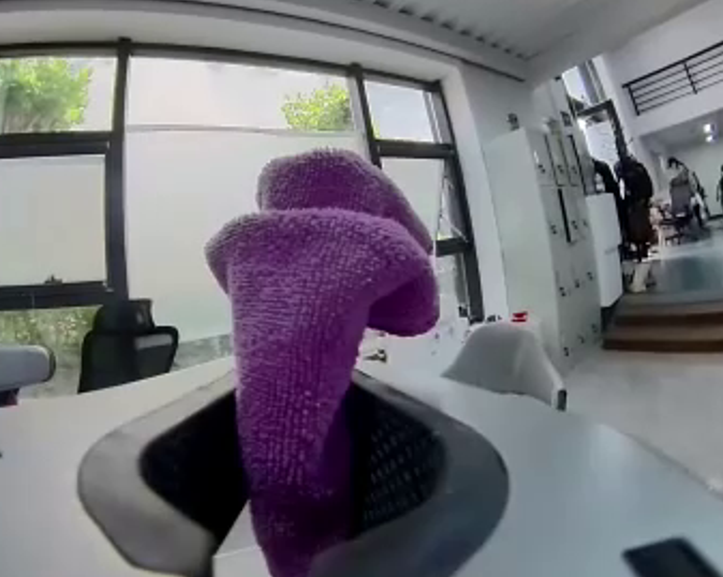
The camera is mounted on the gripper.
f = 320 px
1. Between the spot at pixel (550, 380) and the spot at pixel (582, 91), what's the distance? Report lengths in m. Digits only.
5.849
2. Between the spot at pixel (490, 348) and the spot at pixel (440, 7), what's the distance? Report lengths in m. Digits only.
2.440
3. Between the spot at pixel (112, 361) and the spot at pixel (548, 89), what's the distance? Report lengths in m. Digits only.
5.018
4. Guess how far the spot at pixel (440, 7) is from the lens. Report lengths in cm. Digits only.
191.8
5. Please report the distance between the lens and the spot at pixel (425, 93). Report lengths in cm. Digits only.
267.8
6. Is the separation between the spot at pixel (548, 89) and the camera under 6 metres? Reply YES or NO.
YES
